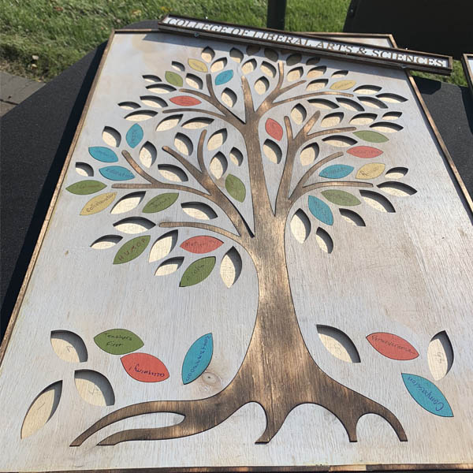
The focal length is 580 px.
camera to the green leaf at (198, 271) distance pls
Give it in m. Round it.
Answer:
Roughly 0.82 m
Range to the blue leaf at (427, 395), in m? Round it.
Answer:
Roughly 0.72 m
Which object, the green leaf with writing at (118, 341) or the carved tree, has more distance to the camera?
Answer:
The carved tree
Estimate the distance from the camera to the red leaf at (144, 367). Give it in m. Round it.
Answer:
Roughly 0.74 m
